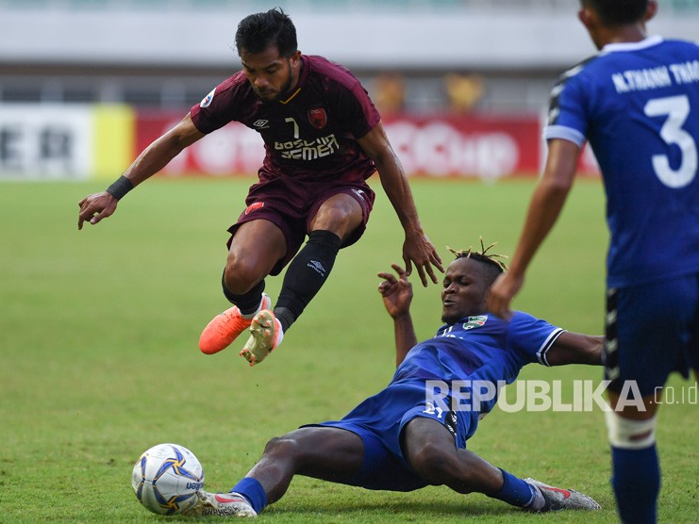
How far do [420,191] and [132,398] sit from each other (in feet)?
133

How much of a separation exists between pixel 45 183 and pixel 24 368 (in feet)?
134

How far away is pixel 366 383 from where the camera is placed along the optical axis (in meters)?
19.5

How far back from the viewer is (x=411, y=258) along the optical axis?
46.2ft

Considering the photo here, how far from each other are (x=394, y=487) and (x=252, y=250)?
7.38 feet

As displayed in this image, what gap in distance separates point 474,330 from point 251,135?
50580mm

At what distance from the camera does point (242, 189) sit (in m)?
57.7

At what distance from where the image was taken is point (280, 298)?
44.1 feet

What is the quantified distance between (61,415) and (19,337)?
7303mm

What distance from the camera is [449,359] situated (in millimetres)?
12390

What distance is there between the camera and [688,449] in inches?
585

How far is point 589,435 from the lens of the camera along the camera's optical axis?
16.0m

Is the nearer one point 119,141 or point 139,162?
point 139,162

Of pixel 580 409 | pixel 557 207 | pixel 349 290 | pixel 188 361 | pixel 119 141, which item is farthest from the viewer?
pixel 119 141

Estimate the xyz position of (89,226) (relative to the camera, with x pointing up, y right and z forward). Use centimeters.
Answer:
(71, -522, 4644)

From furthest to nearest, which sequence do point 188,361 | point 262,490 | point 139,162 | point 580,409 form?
point 188,361 > point 580,409 > point 139,162 > point 262,490

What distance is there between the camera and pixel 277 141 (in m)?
14.0

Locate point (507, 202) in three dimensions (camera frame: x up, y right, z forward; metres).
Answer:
(1.35, 3.57, 52.25)

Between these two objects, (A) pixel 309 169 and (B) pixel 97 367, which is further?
(B) pixel 97 367

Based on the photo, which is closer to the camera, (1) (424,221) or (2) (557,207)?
(2) (557,207)

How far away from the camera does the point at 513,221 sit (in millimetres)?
44372

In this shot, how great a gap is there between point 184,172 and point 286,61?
53.7 meters

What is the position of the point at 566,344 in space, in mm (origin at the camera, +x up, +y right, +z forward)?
(-428, 1124, 12007)
